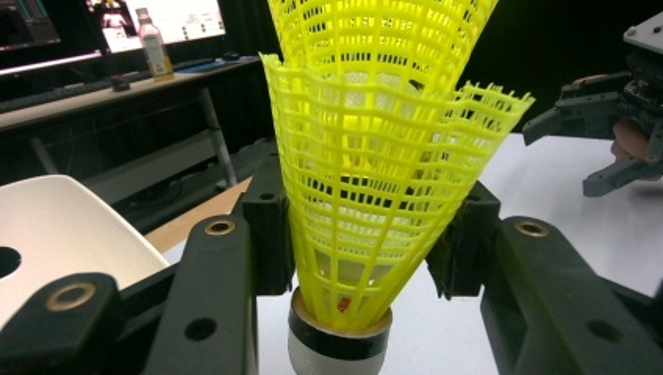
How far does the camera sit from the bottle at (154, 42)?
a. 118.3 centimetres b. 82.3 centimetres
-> a
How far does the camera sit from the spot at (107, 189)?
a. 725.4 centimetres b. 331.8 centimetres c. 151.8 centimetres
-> c
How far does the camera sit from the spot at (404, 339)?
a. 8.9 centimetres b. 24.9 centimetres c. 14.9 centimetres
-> b
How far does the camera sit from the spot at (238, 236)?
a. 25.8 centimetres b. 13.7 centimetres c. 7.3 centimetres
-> c
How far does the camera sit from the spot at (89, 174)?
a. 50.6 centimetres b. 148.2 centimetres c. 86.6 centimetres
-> b
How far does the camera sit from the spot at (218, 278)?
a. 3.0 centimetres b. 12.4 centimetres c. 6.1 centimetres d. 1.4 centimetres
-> c
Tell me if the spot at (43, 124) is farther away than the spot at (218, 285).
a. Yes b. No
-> a
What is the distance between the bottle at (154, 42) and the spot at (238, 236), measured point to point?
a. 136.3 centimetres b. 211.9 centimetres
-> a
